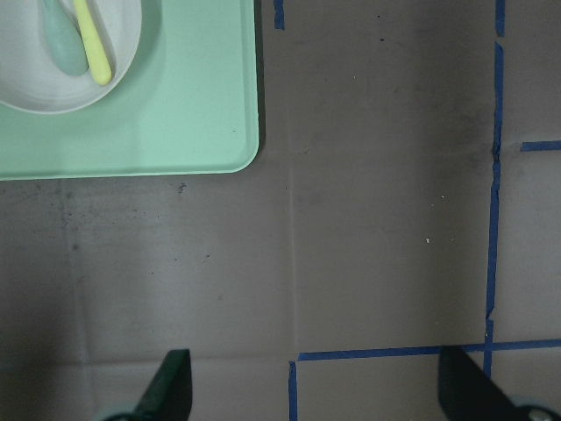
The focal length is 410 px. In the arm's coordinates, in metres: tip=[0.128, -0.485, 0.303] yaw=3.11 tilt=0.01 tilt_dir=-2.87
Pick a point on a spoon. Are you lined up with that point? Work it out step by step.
Spoon: at (65, 44)
Spot straight below the gripper: (290, 237)
Offset right in the image ≈ -0.234 m
Offset up in the image ≈ 0.211 m
Image right, in the arm's axes = (cos(yaw), sin(yaw)) = (cos(3.11), sin(3.11)) = (-1.000, 0.032)
Image up, in the arm's axes = (-sin(yaw), cos(yaw)) = (-0.032, -1.000)
Move = offset right × image right + offset up × image up = -0.234 × (-1.000, 0.032) + 0.211 × (-0.032, -1.000) = (0.227, -0.218) m
Target = tip + move = (0.128, -0.485) + (0.227, -0.218) = (0.355, -0.703) m
Length of the move = √(0.227² + (-0.218)²) = 0.315 m
Lined up (within 0.02 m)? 0.315 ≥ 0.02, so no
